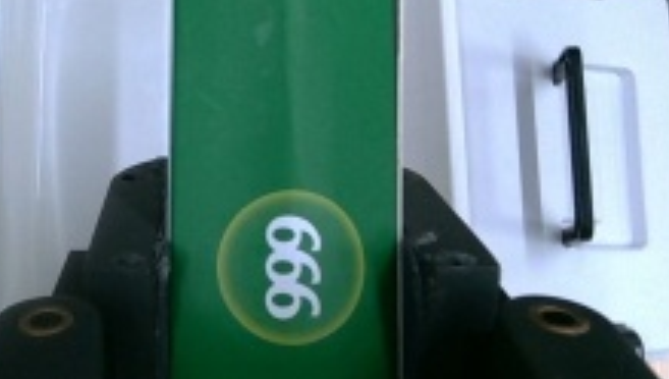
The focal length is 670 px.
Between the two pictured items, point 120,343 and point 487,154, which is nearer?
point 120,343

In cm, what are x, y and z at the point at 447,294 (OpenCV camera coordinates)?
(1.2, 1.2, 8.0)

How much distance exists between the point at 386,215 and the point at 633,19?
402 millimetres

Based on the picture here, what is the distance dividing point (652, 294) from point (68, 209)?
0.33m

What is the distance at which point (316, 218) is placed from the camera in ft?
0.27

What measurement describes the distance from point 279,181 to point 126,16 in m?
0.30

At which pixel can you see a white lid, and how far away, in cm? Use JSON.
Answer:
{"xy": [618, 194], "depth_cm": 41.3}

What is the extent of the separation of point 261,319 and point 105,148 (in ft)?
0.91

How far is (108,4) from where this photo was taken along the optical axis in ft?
1.12

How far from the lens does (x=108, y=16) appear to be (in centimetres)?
33.9

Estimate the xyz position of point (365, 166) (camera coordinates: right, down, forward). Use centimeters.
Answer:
(0.3, -0.3, 8.4)

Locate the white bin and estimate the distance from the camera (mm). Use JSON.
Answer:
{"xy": [68, 10], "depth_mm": 331}

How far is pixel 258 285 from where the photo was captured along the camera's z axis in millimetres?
81

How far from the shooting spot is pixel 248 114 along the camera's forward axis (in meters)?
0.08

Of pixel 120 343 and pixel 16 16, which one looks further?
pixel 16 16

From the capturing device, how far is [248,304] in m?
0.08

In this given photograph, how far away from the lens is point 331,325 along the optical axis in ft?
0.27

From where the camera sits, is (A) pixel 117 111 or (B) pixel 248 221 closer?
(B) pixel 248 221

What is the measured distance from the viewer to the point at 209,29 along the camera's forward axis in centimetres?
8.2

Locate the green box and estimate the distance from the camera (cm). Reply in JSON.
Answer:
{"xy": [285, 194], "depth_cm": 8.2}
